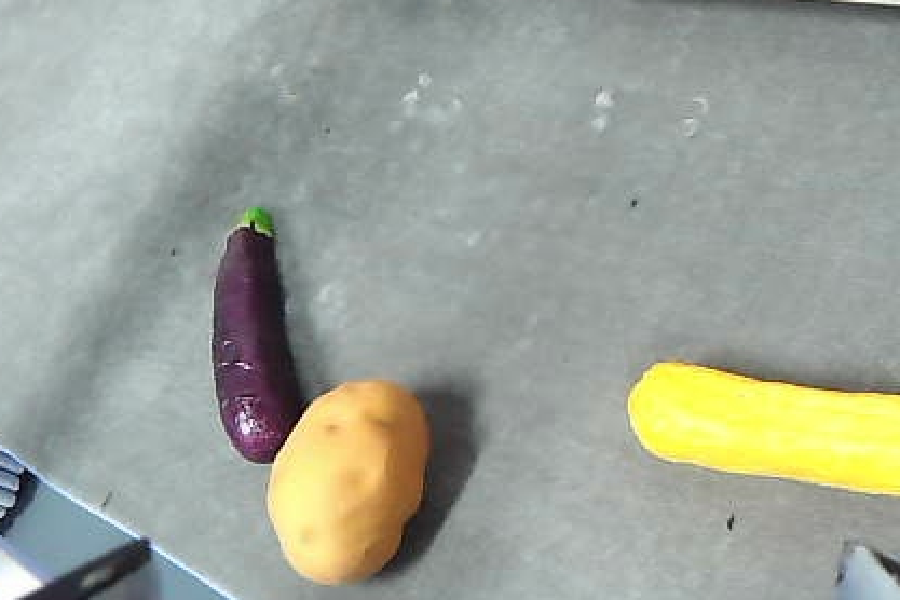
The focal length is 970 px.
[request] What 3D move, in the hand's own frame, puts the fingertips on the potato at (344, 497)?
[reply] left by 6.6 centimetres, then down by 12.3 centimetres, then forward by 24.8 centimetres
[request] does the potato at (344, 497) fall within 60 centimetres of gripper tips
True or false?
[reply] true
